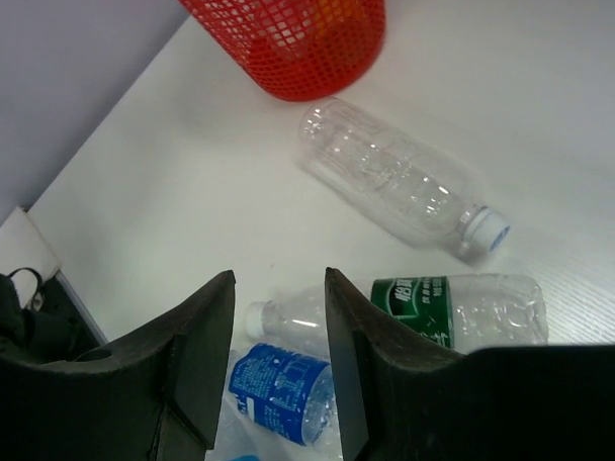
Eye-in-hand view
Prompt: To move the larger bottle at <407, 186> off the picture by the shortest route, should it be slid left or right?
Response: Right.

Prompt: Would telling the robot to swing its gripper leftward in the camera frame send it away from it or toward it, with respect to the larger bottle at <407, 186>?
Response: Away from it.

